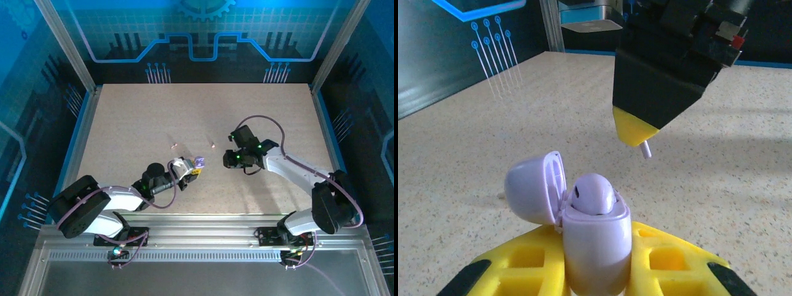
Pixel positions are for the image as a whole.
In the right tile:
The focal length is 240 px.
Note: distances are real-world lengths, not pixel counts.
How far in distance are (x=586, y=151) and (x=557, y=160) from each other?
0.838ft

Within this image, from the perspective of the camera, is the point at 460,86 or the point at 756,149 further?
the point at 460,86

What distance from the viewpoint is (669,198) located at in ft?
0.847

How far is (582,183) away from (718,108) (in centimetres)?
39.3

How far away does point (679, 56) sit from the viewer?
0.446 feet

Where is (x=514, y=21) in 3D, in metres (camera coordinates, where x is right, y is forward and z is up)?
(-0.228, 0.676, 0.359)

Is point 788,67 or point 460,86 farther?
point 460,86

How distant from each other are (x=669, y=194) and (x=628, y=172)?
0.057m

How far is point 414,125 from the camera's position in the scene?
18.18 inches

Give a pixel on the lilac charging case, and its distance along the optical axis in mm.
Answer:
(598, 247), 61 mm

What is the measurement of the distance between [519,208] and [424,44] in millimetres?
602

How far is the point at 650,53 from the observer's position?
0.145m

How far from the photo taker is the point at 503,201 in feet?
0.919

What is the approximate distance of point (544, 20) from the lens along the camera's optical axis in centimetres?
75.6

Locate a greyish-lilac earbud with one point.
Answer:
(594, 194)

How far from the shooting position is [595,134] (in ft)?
1.220

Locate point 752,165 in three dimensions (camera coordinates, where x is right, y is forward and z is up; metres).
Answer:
(0.187, 0.282, -0.021)

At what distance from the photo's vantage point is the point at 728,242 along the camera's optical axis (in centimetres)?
21.2

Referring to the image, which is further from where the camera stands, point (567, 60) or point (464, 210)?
point (567, 60)
